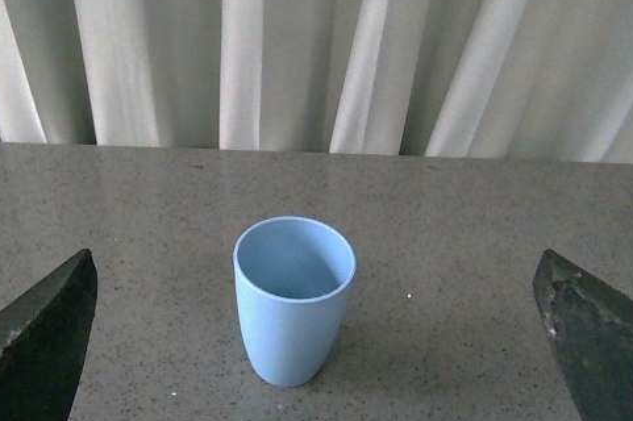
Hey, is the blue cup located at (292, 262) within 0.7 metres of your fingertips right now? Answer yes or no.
Yes
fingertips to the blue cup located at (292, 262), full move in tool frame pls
Right 0.014 metres, down 0.192 metres, forward 0.222 metres
